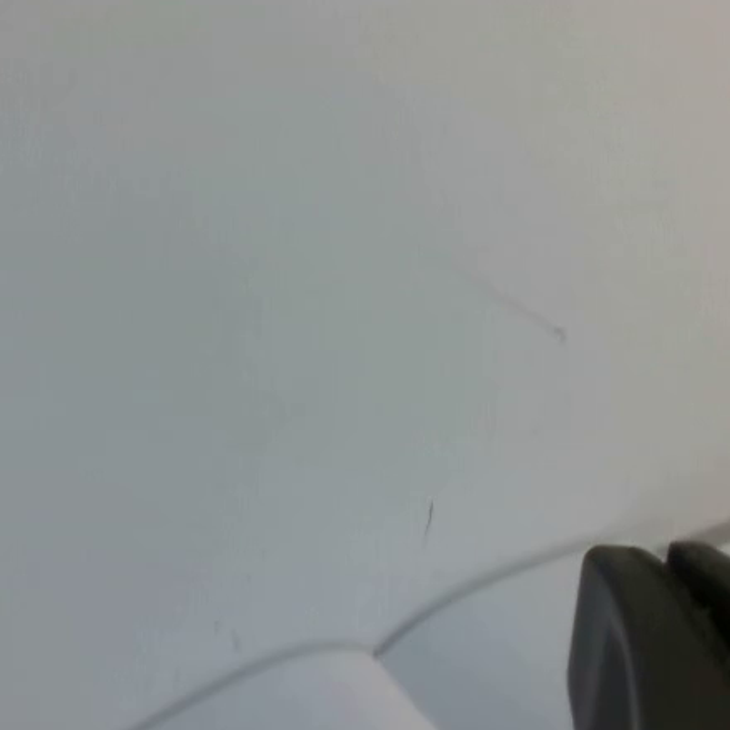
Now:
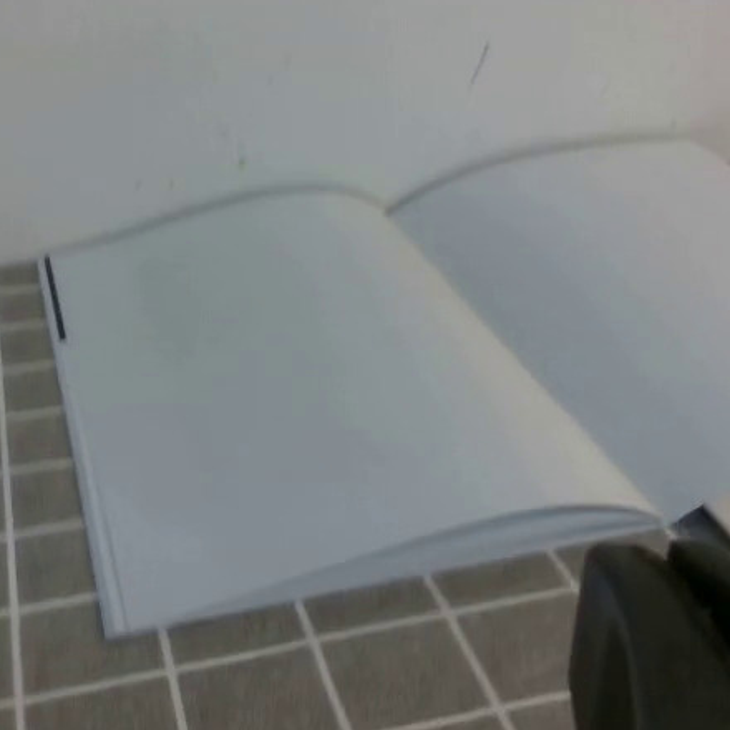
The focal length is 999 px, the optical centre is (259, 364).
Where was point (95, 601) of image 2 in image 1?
out of view
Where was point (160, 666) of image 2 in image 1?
out of view
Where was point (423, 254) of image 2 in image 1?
[415, 707]
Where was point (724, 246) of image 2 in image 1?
hidden
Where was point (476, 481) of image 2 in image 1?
out of view
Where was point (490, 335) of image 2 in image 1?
out of view
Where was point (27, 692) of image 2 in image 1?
out of view
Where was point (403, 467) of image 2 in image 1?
out of view
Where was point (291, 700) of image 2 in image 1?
out of view
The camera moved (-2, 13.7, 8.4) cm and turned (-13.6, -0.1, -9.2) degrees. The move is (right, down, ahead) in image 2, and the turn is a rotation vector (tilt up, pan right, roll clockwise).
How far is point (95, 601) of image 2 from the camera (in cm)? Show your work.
Same point in image 1: out of view, so can't triangulate
Estimated depth ≈ 35.6 cm
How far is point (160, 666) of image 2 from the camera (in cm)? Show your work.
Same point in image 1: out of view, so can't triangulate
Estimated depth ≈ 33.2 cm
